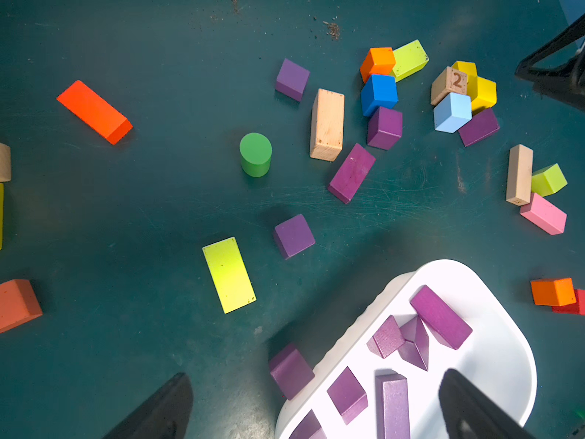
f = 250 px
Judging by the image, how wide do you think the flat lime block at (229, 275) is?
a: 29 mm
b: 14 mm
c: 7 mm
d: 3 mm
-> a
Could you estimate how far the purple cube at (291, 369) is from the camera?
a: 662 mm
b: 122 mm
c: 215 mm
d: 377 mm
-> c
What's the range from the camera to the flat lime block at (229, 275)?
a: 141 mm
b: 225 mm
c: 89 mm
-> b
